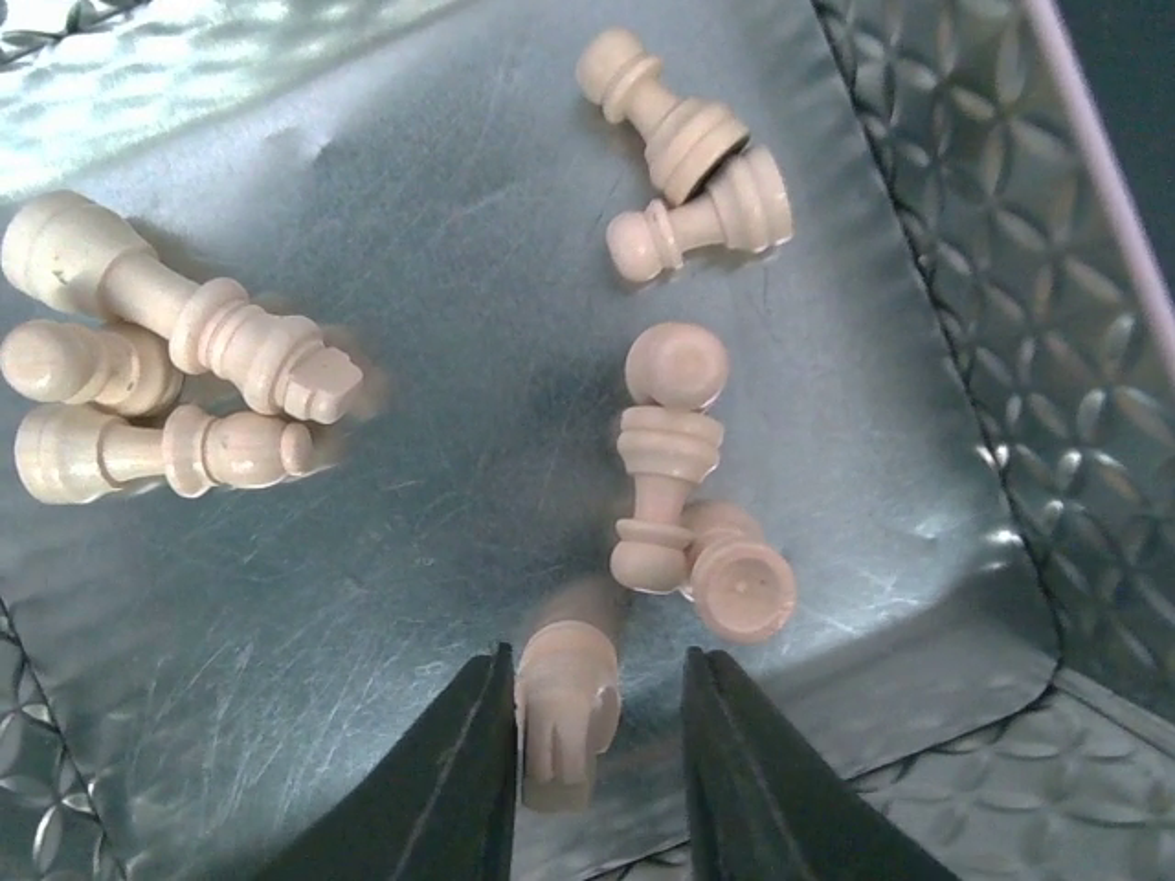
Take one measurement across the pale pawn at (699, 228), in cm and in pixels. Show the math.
Actual size ~ 2.8 cm
Endpoints: (618, 269), (785, 187)
Size in the image = sqrt((785 - 618)**2 + (269 - 187)**2) = 186 px
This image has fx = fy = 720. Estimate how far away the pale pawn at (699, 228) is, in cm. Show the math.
Depth = focal length * actual size / size in the image = 720 * 2.8 / 186 = 10.8 cm
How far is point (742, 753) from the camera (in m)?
0.065
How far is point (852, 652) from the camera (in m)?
0.125
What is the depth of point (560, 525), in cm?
12.6
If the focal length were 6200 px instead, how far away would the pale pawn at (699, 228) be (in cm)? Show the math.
Depth = focal length * actual size / size in the image = 6200 * 2.8 / 186 = 93.3 cm
